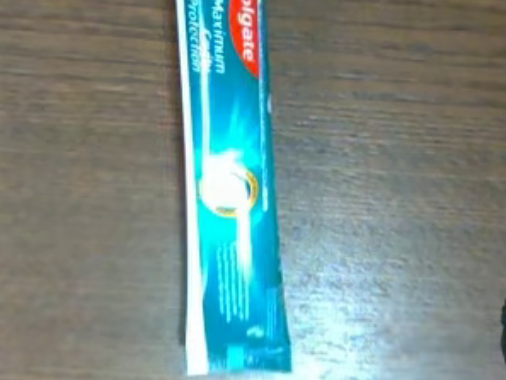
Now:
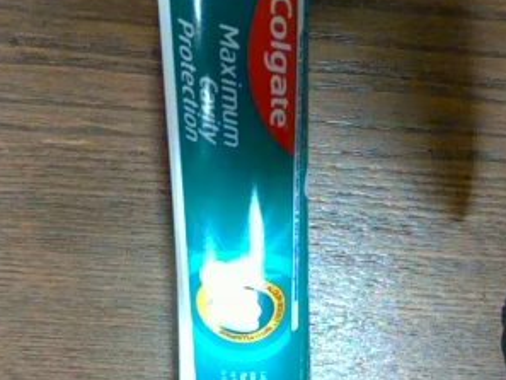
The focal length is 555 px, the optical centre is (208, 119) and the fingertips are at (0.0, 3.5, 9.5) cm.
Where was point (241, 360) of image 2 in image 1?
[230, 232]
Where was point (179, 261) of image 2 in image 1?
[187, 165]
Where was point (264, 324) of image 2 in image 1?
[245, 203]
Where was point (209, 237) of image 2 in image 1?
[206, 137]
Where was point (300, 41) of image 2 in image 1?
[259, 8]
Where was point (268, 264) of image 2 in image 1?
[246, 157]
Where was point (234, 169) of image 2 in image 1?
[223, 88]
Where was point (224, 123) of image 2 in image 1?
[215, 58]
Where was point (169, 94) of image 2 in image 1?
[182, 43]
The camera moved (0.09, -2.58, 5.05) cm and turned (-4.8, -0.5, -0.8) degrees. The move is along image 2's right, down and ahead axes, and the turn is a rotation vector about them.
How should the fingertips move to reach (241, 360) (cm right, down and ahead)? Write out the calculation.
Match in image 1: (230, 232)
Lens distortion: small
Without the rotation = (230, 232) rotated by (4.8, 0.5, 0.8) degrees = (233, 185)
Shift in y = 185 − 360 = -175 px
Pixels from centre = 185 − 119 = 66 px
Depth = (focal length × move down − pixels from centre × move ahead) ÷ shift = (555 × (-2.58) − 66 × 5.05) ÷ (-175) = (-1431.9 − 333.3) ÷ (-175) = -1765.2 ÷ (-175) = 10.1 cm
Right of the camera = (x − centre x) × depth ÷ focal length = (241 − 208) × 10.1 ÷ 555 = 0.6 cm
Down from the camera = (y − centre y) × depth ÷ focal length = (360 − 119) × 10.1 ÷ 555 = 4.4 cm
From the fingertips = (right, down, depth) − fingertips = (0.6, 4.4, 10.1) − (0.0, 3.5, 9.5) = (0.6, 0.9, 0.6) cm
Between the fingers? maybe
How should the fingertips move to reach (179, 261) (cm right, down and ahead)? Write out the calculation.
Match in image 1: (187, 165)
Lens distortion: small
Without the rotation = (187, 165) rotated by (4.8, 0.5, 0.8) degrees = (192, 118)
Shift in y = 118 − 261 = -143 px
Pixels from centre = 118 − 119 = -1 px
Depth = (focal length × move down − pixels from centre × move ahead) ÷ shift = (555 × (-2.58) − (-1) × 5.05) ÷ (-143) = (-1431.9 − (-5.05)) ÷ (-143) = -1426.85 ÷ (-143) = 10.0 cm
Right of the camera = (x − centre x) × depth ÷ focal length = (179 − 208) × 10.0 ÷ 555 = -0.5 cm
Down from the camera = (y − centre y) × depth ÷ focal length = (261 − 119) × 10.0 ÷ 555 = 2.6 cm
From the fingertips = (right, down, depth) − fingertips = (-0.5, 2.6, 10.0) − (0.0, 3.5, 9.5) = (-0.5, -0.9, 0.5) cm
Between the fingers? maybe
